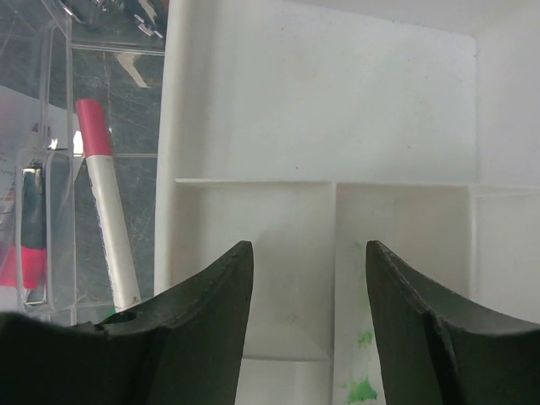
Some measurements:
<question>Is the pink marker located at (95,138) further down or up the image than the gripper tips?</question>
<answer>Up</answer>
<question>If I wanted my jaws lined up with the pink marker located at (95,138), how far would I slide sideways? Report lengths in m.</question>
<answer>Left: 0.114 m</answer>
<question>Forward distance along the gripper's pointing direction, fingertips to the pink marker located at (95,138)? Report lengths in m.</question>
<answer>About 0.069 m</answer>
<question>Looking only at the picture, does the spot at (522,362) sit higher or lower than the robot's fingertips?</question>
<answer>Lower</answer>
